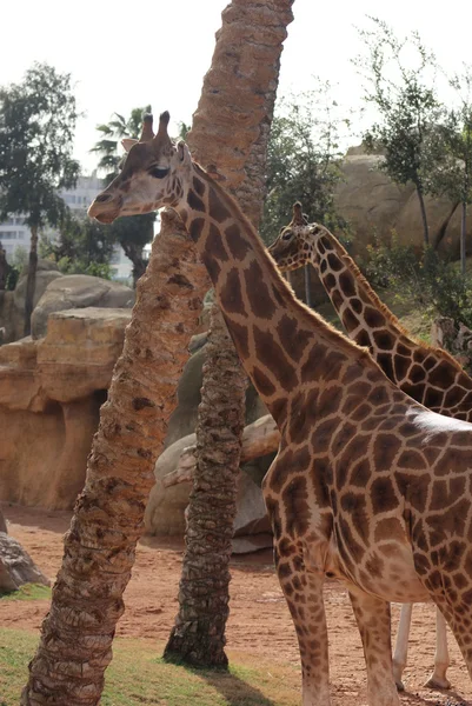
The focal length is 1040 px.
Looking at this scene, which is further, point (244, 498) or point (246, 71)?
point (244, 498)

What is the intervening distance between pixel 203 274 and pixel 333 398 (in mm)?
1463

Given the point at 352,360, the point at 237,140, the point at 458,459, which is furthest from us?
the point at 237,140

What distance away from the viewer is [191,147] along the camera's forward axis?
735cm

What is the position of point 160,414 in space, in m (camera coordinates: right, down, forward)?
(-0.47, 0.39, 6.53)

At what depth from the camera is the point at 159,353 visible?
6566 mm

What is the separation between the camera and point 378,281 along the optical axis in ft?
92.8

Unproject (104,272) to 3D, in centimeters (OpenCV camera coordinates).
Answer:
(-537, -328, 4225)

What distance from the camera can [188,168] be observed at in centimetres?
643

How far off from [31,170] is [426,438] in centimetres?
3793

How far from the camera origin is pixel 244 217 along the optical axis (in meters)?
6.51

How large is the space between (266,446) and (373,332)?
890cm

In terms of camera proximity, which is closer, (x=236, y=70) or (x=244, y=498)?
(x=236, y=70)

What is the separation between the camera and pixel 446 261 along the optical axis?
28672 millimetres

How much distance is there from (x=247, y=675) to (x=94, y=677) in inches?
124

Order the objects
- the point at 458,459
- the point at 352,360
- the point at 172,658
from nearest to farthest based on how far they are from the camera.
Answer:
1. the point at 458,459
2. the point at 352,360
3. the point at 172,658

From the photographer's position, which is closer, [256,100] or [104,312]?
[256,100]

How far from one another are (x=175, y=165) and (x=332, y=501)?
2.28 m

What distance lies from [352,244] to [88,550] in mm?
24497

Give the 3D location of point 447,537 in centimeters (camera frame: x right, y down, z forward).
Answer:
(100, 87, 491)

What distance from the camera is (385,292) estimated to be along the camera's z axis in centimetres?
2878

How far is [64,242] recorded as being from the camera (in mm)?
47812

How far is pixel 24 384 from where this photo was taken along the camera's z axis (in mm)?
24156
